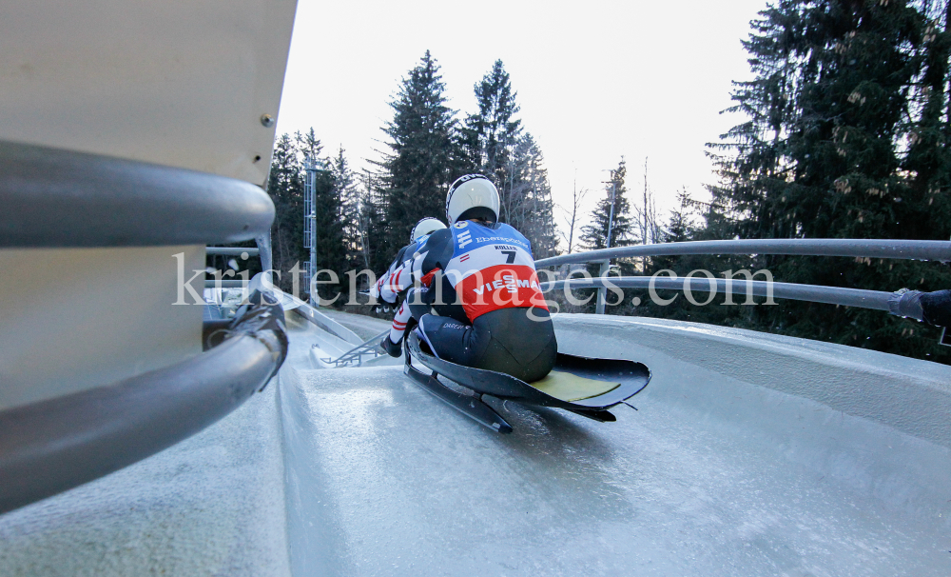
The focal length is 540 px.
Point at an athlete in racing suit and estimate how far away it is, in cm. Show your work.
Position in the image: (479, 289)
Edge pixels: (451, 187), (515, 377)
Size in pixels = sqrt((515 - 451)^2 + (377 - 187)^2) = 200 px
Physical size ≈ 88.0 cm
Depth = focal length * physical size / size in pixels = 540 * 88.0 / 200 = 237.6 cm
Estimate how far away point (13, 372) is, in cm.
93.4
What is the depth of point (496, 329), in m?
2.18
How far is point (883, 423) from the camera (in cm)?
177.4
